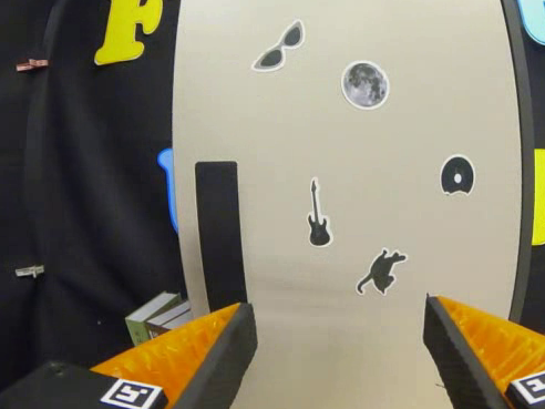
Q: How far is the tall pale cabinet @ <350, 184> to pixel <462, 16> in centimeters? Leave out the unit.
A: 27.3
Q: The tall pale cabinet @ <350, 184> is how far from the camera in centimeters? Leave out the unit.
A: 36.5
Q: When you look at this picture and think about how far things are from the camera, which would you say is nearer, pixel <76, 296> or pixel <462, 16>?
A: pixel <462, 16>
